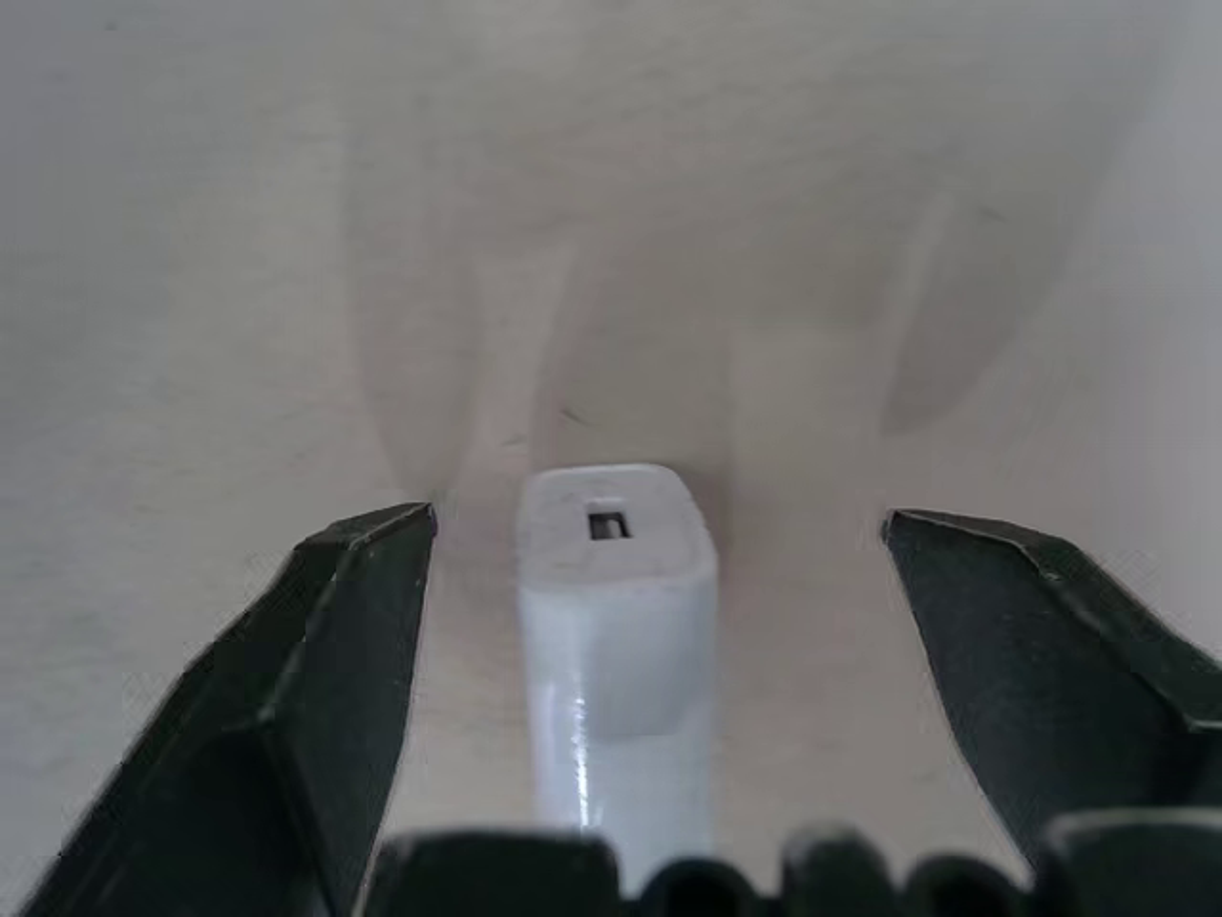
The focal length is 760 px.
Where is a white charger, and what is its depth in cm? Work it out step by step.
Pixel: (615, 574)
Endpoints: (526, 678), (713, 678)
Span in the image = 713 - 526 = 187 px
Physical span ≈ 2.2 cm
Distance = focal length * physical span / span in the image = 760 * 2.2 / 187 = 8.9 cm
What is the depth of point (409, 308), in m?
0.102
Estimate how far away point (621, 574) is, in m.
0.086
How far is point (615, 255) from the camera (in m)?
0.101
